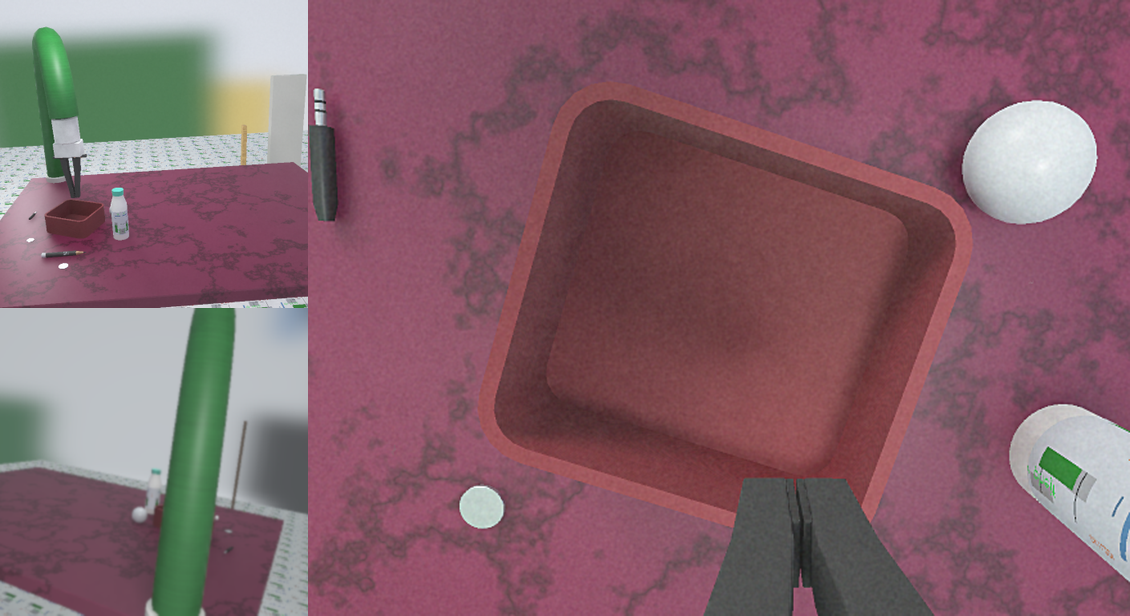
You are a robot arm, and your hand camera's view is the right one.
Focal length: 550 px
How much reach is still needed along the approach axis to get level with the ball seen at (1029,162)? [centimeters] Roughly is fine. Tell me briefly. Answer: Roughly 7 centimeters ahead of the tips.
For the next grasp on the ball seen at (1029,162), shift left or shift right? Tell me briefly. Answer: Right, that's it.
